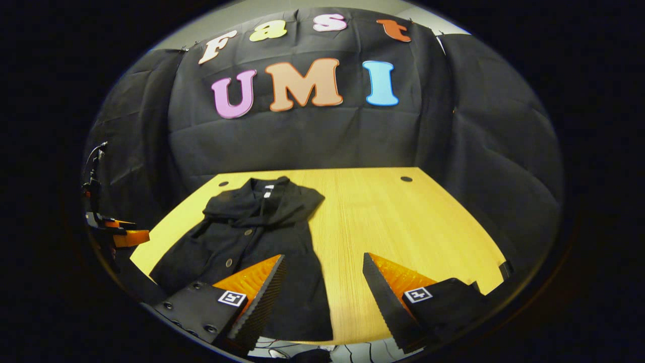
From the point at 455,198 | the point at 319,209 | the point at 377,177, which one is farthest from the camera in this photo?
the point at 455,198

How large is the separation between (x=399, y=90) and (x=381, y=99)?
12.2 cm

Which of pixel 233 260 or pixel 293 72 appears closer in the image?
pixel 233 260

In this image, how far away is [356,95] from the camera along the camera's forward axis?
25.51 inches

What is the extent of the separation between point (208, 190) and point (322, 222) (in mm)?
573

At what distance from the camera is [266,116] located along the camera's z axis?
72.3cm

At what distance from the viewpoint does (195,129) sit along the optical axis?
71.0cm

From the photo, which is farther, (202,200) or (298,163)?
(298,163)

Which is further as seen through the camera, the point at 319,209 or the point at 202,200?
the point at 202,200

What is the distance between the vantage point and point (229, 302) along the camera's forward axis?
0.201 ft

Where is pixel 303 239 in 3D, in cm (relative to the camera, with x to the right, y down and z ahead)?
(-3.6, 10.8, 36.4)

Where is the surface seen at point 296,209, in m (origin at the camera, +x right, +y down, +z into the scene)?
(-0.063, 0.037, 0.465)

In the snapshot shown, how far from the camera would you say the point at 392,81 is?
0.57 m

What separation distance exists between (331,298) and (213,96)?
1091 mm

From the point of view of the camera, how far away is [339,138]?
2.584 ft

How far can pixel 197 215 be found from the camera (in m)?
0.44

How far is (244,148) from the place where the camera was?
81.9 cm

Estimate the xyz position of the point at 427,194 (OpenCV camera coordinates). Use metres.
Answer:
(0.399, -0.012, 0.521)

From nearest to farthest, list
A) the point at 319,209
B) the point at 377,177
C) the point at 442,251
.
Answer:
the point at 442,251 → the point at 319,209 → the point at 377,177

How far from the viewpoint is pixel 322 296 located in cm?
22.6

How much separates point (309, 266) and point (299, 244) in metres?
0.07

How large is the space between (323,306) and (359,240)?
187mm

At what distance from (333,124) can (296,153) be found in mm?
255
